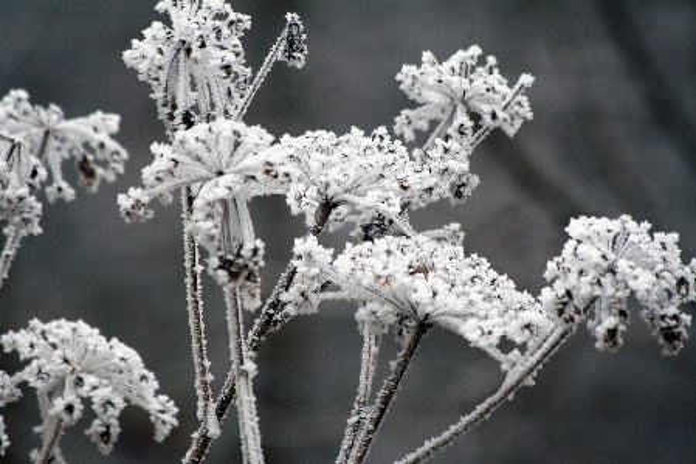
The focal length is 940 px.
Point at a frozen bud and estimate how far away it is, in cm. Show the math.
Location: (293, 42)
Edges: (293, 13), (293, 65)
Span in the image = 65 - 13 = 52 px
Actual span ≈ 1.3 cm
Depth = focal length * actual span / span in the image = 940 * 1.3 / 52 = 23.5 cm
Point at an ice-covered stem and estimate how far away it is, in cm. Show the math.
Location: (197, 317)
Edges: (185, 190), (210, 432)
Span in the image = sqrt((210 - 185)^2 + (432 - 190)^2) = 243 px
Actual span ≈ 5.8 cm
Depth = focal length * actual span / span in the image = 940 * 5.8 / 243 = 22.4 cm
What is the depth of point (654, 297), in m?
0.196
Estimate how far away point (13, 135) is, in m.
0.205
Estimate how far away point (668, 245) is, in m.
0.207
